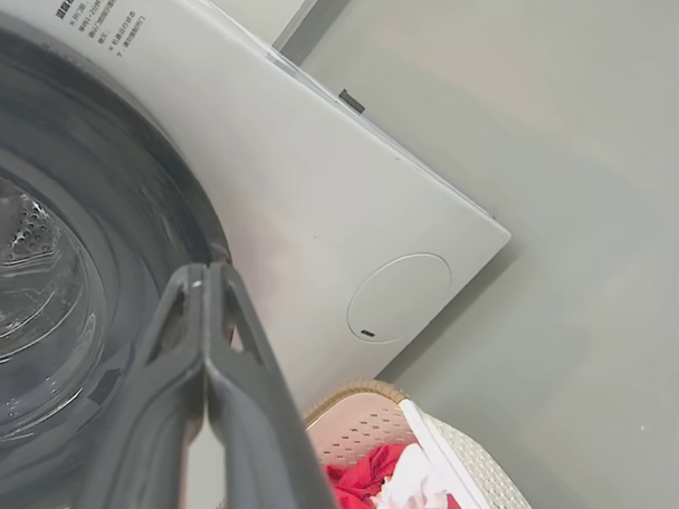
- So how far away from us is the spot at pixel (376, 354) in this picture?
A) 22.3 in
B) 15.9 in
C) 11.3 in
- A
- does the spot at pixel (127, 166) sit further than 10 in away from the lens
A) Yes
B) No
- A
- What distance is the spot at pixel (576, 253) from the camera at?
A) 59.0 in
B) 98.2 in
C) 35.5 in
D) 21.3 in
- D
